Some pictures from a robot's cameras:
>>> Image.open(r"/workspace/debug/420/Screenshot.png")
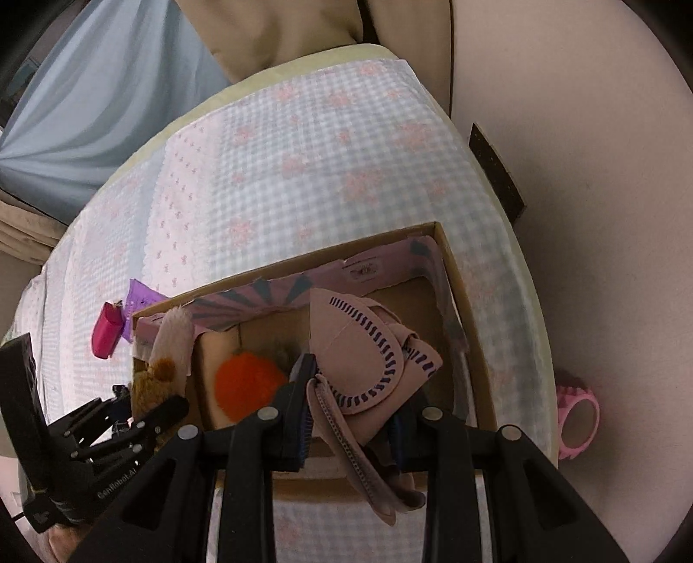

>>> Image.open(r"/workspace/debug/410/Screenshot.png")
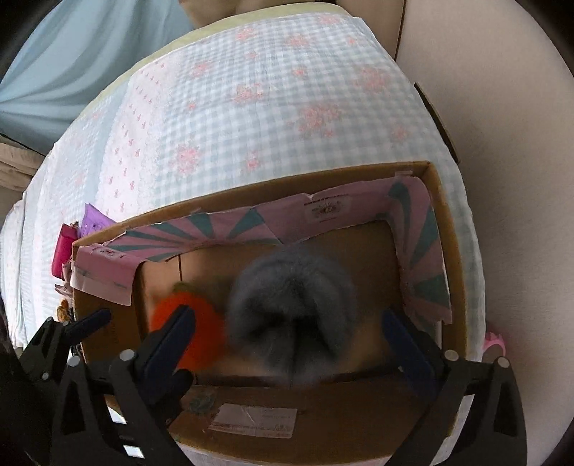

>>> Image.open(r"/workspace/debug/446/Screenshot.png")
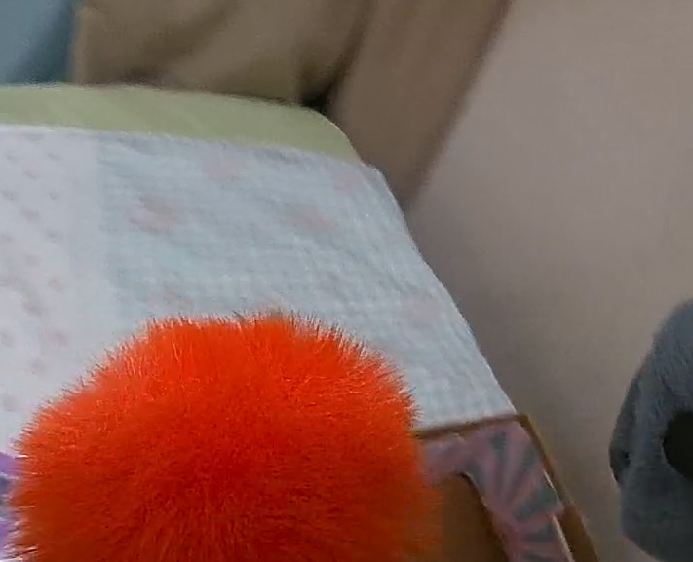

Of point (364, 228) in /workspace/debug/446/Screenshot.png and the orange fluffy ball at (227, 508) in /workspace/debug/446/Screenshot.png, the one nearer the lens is the orange fluffy ball at (227, 508) in /workspace/debug/446/Screenshot.png.
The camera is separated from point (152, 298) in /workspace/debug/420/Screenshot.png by 0.355 m.
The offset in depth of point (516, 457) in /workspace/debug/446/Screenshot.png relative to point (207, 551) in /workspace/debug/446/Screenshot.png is 0.386 m.
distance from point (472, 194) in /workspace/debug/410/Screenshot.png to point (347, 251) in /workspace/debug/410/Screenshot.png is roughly 0.377 m
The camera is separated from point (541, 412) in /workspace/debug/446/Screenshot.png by 0.775 m.
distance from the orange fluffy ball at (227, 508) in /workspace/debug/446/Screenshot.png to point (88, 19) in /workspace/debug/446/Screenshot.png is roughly 0.800 m
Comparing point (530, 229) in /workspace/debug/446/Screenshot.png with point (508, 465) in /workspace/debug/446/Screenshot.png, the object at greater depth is point (530, 229) in /workspace/debug/446/Screenshot.png.
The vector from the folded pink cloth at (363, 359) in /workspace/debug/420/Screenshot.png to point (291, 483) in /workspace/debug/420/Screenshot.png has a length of 0.151 m.
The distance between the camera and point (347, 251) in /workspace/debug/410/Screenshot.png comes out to 0.189 m.
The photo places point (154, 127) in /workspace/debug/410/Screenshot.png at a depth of 0.277 m.
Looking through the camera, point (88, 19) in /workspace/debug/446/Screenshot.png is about 0.698 m away.
